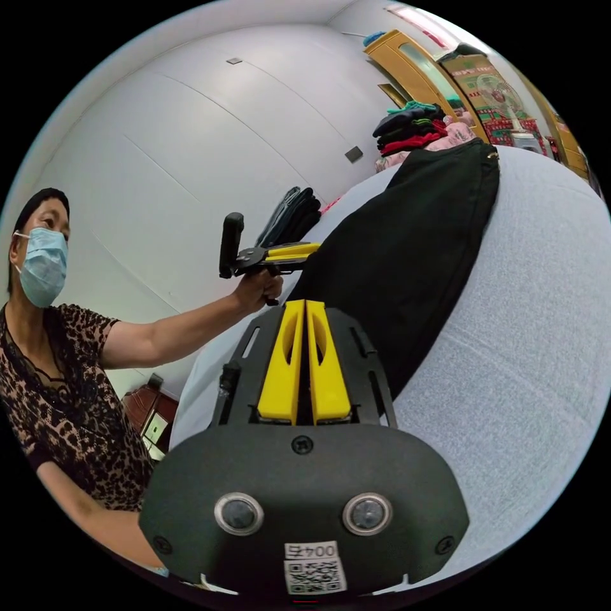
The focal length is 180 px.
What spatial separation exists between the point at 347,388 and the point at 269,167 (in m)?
1.297

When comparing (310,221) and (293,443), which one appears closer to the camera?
(293,443)

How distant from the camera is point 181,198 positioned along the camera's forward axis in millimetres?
755

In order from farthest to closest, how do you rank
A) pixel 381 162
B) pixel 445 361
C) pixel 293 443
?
pixel 381 162, pixel 445 361, pixel 293 443

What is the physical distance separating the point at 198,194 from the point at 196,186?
57 millimetres

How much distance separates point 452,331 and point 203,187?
1233 mm

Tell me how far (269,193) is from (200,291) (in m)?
0.738

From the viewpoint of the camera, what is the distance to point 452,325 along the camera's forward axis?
0.469 feet

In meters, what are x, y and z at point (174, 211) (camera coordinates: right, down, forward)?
(-0.746, -0.570, 0.761)

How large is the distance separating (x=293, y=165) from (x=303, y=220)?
618 millimetres

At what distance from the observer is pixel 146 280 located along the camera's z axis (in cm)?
78.9

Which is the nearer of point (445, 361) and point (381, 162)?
point (445, 361)

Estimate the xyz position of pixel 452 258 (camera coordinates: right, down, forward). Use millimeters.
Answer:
(171, -60, 157)

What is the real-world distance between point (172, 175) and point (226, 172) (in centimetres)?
33.8

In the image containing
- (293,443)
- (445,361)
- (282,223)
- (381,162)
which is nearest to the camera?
(293,443)

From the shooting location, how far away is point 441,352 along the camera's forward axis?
0.139 meters

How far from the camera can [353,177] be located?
3.870ft

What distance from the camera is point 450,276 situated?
0.154 m

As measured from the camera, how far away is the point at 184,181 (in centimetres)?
72.5

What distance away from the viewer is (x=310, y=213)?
2.465 feet

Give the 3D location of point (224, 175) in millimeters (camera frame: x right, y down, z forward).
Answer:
(-477, -813, 818)

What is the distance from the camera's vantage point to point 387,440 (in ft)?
0.145

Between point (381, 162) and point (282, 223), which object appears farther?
point (381, 162)
